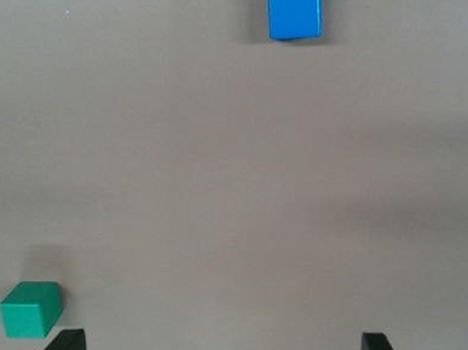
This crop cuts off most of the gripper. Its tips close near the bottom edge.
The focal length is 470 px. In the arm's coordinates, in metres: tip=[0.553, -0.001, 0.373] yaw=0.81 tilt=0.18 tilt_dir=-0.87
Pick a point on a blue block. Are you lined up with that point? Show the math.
Blue block: at (293, 3)
Going straight down, the gripper lands at: (252, 131)
Gap right in the picture: about 0.041 m
Gap up in the picture: about 0.133 m
Picture right, in the arm's axes = (cos(yaw), sin(yaw)) = (cos(0.81), sin(0.81)) = (0.689, 0.724)
Picture up, in the arm's axes = (-sin(yaw), cos(yaw)) = (-0.724, 0.689)
Move = gap right * picture right + gap up * picture up = 0.041 * (0.689, 0.724) + 0.133 * (-0.724, 0.689) = (-0.068, 0.121) m
New position = tip + move = (0.553, -0.001) + (-0.068, 0.121) = (0.485, 0.120) m
Distance to move = sqrt((-0.068)^2 + 0.121^2) = 0.139 m
Lined up (within 0.02 m)? 0.139 >= 0.02, so no
